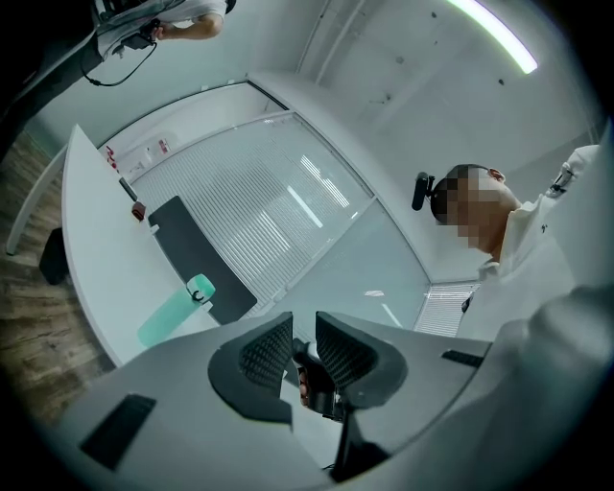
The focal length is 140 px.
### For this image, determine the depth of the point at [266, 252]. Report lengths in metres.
Estimated at 0.853 metres.

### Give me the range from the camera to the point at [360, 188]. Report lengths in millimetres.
It's about 1287 millimetres away.

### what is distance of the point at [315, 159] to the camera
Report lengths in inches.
46.3 inches, roughly.

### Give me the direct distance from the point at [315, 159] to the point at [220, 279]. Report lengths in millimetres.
It's about 1180 millimetres.

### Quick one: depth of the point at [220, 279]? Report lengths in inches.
Depth: 27.6 inches.

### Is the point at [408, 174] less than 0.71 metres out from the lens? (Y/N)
N

